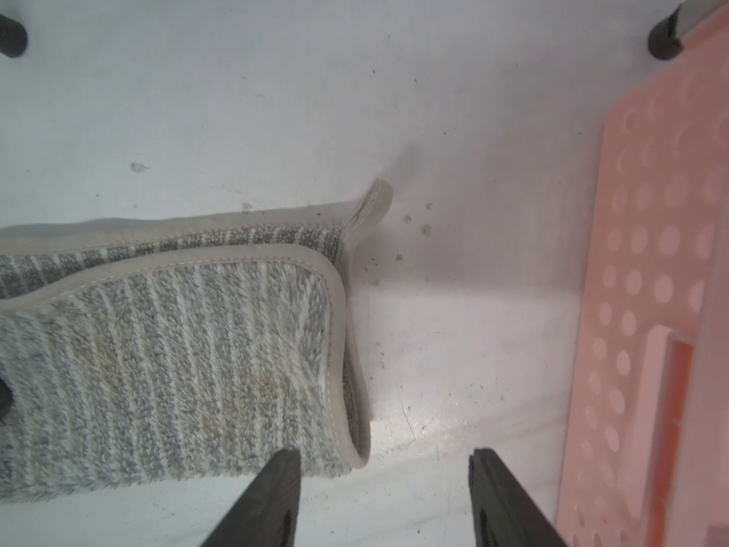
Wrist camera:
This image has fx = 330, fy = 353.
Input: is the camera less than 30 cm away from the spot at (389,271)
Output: yes
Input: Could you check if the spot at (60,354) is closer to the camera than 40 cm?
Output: yes
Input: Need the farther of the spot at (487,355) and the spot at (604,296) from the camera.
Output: the spot at (487,355)
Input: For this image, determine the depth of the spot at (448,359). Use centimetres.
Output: 16.6 cm
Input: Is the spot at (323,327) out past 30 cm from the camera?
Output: no
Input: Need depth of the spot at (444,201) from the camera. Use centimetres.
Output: 15.8 cm
